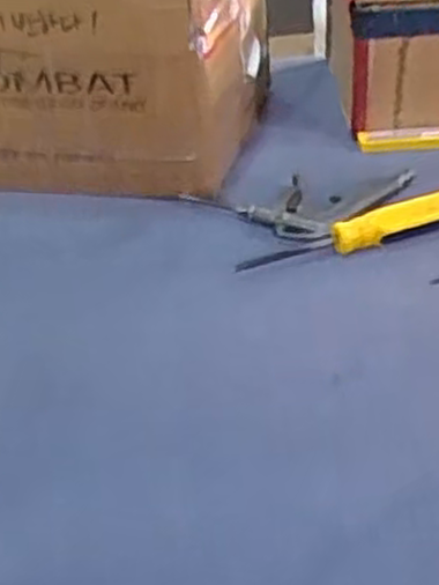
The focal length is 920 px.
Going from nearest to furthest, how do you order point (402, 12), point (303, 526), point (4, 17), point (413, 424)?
point (303, 526), point (413, 424), point (4, 17), point (402, 12)

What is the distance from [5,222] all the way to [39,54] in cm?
15.2

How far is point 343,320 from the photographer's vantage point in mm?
641

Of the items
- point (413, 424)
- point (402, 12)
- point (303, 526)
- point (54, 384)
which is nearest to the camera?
point (303, 526)

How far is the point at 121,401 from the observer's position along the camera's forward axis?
23.38 inches

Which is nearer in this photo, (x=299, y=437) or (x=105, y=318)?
(x=299, y=437)

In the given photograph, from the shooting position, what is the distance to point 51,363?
0.629 m

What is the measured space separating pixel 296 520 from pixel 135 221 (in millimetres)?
349

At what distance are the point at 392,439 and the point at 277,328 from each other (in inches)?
5.17

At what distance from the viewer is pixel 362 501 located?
0.504 m

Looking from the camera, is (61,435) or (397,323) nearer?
(61,435)

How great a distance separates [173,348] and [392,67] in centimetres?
35.7

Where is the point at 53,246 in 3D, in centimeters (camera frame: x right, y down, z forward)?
(-13.6, -3.8, 75.5)

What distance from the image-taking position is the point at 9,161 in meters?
0.800

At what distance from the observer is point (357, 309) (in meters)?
0.650

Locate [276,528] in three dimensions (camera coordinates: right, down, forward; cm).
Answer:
(3.1, 12.7, 49.5)

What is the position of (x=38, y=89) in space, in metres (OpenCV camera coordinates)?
(-0.147, -0.164, 0.743)

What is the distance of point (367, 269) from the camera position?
0.686 metres

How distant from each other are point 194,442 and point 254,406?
0.046 meters

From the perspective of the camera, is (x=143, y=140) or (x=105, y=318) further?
(x=143, y=140)

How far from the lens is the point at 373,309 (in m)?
0.648

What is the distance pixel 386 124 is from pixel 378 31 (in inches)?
3.81

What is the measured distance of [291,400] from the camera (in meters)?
0.582
